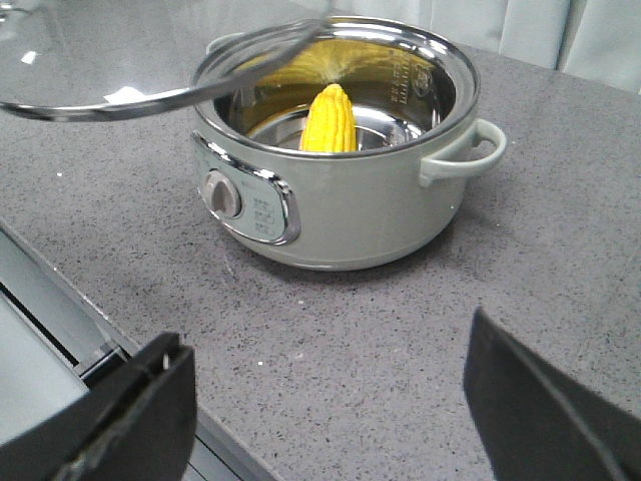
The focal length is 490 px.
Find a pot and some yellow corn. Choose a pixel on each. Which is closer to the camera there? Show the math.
Pot: pixel (346, 210), depth ≈ 35.8 cm
Yellow corn: pixel (331, 129), depth ≈ 42.4 cm
Depths: 35.8 < 42.4
Closer to the camera: pot
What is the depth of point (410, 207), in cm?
37.3
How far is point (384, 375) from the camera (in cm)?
36.0
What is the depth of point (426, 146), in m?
0.342
